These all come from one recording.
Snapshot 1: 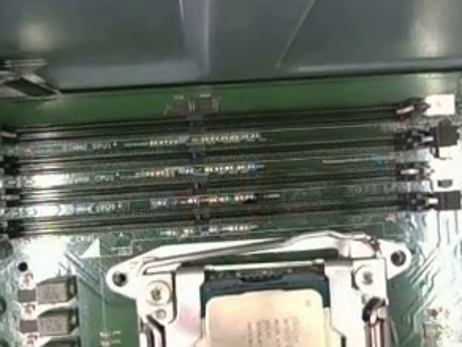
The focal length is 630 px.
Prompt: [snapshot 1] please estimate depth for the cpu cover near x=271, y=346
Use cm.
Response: 20.3

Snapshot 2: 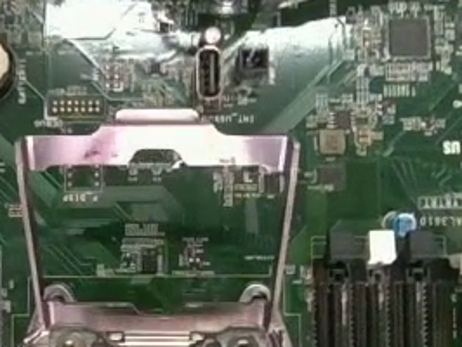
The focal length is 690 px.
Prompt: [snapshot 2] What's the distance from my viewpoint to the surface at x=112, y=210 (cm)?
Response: 19.1

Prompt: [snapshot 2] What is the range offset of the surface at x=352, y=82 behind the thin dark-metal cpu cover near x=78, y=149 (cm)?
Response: 5.5

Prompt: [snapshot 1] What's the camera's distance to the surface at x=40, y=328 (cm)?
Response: 20.2

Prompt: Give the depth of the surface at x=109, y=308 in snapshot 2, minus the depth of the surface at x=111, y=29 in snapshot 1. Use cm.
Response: 3.0

